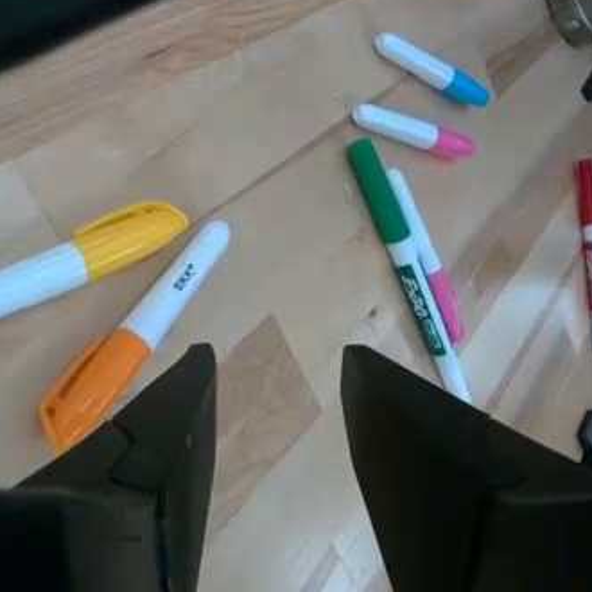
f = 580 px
### Nearest to the fingers out of the pink marker at [429, 259] and the blue marker at [400, 52]?
The pink marker

### From the wrist camera, does the yellow marker at [122, 239] show up left or right of the gripper?
Left

### In the direction the gripper is pointing, how far off is the green marker at [384, 208]?
148 millimetres

### Question for the scene: gripper goes 30 millimetres ahead in its facing direction — is the yellow marker at [122, 239] still beyond it? Yes or no?
Yes

### Homework: in the wrist camera image, how far above or below the gripper axis is the yellow marker at [122, 239]?
Up 8 millimetres

### Say whether the arm needs to shift left or right to align with the green marker at [384, 208].
Right

